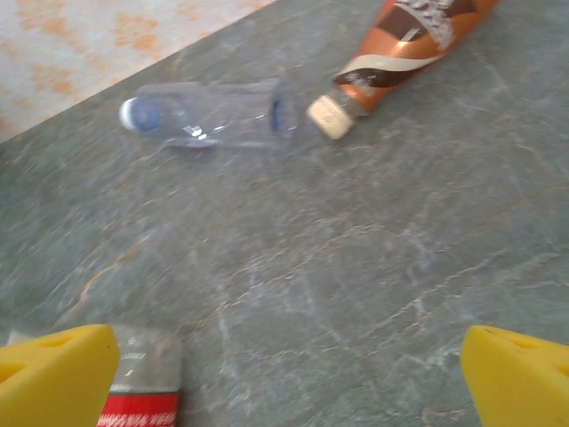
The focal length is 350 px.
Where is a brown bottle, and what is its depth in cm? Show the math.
Pixel: (414, 41)
Edges: (373, 23), (416, 74)
Size in pixels = sqrt((416 - 373)**2 + (74 - 23)**2) = 67 px
Real size ~ 4.6 cm
Distance = focal length * real size / size in pixels = 350 * 4.6 / 67 = 24.0 cm
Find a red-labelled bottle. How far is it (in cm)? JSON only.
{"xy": [141, 383], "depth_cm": 20.9}
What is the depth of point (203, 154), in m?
0.330
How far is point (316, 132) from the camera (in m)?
0.284
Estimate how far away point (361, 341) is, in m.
0.209
